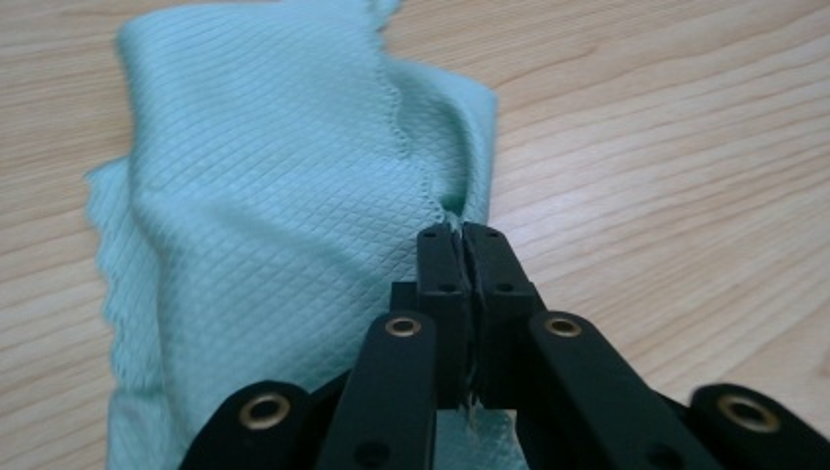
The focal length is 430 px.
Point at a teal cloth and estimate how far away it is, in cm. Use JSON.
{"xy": [312, 141], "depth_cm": 13.1}
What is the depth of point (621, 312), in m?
0.117
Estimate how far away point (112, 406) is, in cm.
9.8
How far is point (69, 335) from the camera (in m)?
0.109
